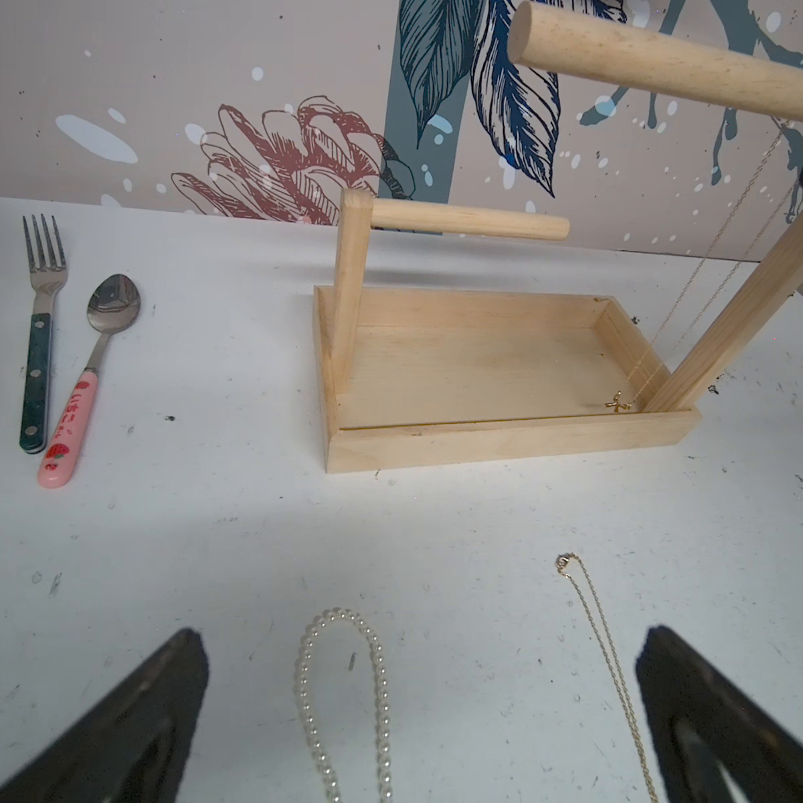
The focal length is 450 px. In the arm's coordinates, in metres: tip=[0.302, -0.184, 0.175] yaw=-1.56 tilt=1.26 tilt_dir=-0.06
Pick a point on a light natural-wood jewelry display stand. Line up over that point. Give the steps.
Light natural-wood jewelry display stand: pixel (456, 375)
Spot straight below the gripper: (343, 770)
Offset right in the image ≈ 0.066 m
Offset up in the image ≈ 0.256 m
Image right, in the arm's axes = (cos(yaw), sin(yaw)) = (cos(-1.56), sin(-1.56)) = (0.011, -1.000)
Image up, in the arm's axes = (-sin(yaw), cos(yaw)) = (1.000, 0.011)
Move = offset right × image right + offset up × image up = 0.066 × (0.011, -1.000) + 0.256 × (1.000, 0.011) = (0.257, -0.063) m
Goal = tip + move = (0.302, -0.184) + (0.257, -0.063) = (0.559, -0.247) m
Distance to move = √(0.257² + (-0.063)²) = 0.265 m
Lined up before moving (within 0.02 m)? 0.265 ≥ 0.02, so no
